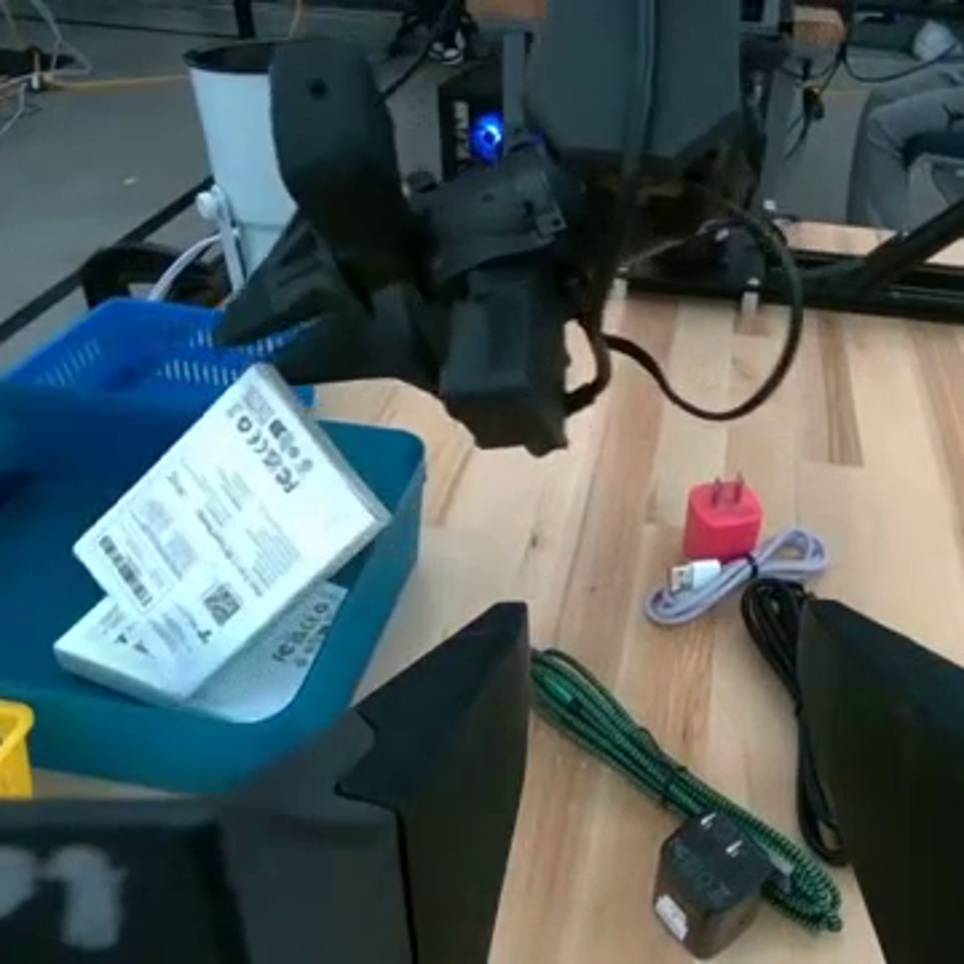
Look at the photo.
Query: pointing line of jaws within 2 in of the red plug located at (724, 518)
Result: No
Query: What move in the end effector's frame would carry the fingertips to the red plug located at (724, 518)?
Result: 2.2 in to the right, then 4.4 in down, then 12.6 in forward
